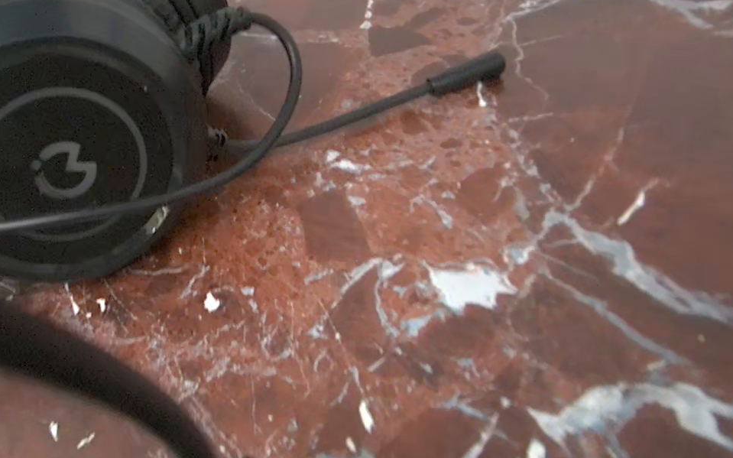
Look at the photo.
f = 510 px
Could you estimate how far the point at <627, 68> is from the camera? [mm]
It's about 218 millimetres away.
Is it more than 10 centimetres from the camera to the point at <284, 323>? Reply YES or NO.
YES
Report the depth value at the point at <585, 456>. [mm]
It's roughly 138 millimetres from the lens.
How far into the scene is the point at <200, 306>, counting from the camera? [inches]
Roughly 6.6 inches.
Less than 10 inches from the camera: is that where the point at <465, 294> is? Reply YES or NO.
YES
